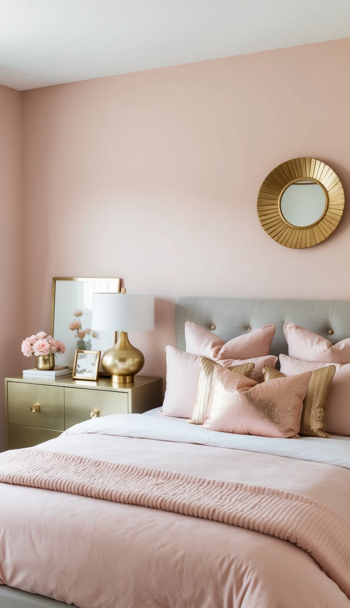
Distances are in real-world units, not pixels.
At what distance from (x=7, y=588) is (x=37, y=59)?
2.89 metres

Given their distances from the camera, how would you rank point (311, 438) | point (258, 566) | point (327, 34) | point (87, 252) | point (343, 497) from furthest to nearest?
point (87, 252)
point (327, 34)
point (311, 438)
point (343, 497)
point (258, 566)

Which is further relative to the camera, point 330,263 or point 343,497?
point 330,263

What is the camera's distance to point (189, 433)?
2672 mm

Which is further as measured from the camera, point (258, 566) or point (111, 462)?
point (111, 462)

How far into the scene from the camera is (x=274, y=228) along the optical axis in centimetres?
340

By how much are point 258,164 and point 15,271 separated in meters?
1.87

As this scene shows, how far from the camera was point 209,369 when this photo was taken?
293 cm

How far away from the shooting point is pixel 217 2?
2805 millimetres

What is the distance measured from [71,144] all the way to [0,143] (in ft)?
1.59

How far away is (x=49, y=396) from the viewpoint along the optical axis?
3.65m

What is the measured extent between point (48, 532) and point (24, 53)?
2724mm

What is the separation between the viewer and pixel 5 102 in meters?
4.07

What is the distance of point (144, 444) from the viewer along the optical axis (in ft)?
8.48

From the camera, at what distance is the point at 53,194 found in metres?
4.13

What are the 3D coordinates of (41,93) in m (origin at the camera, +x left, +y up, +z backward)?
(0.93, 1.46, -4.12)

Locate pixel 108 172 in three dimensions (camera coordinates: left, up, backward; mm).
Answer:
(440, 868, -3916)

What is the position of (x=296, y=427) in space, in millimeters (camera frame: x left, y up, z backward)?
(-532, -539, -2594)

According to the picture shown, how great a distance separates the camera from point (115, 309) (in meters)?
3.43

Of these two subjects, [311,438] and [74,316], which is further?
[74,316]

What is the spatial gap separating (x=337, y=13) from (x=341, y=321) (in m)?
1.53

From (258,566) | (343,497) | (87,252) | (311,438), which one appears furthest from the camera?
(87,252)

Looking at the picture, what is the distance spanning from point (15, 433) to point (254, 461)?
6.51ft
